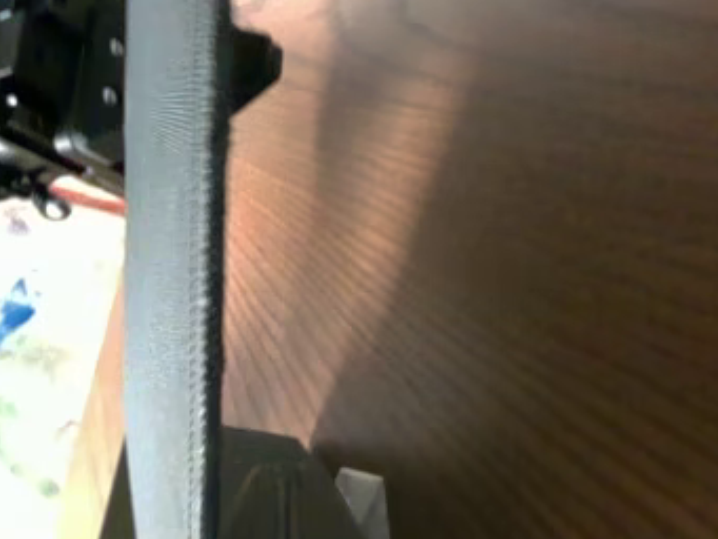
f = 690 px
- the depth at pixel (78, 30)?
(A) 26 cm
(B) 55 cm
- A
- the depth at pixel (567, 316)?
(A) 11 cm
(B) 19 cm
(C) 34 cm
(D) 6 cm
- B
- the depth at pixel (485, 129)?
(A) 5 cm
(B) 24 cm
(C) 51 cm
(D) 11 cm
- B
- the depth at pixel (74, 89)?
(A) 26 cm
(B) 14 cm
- A
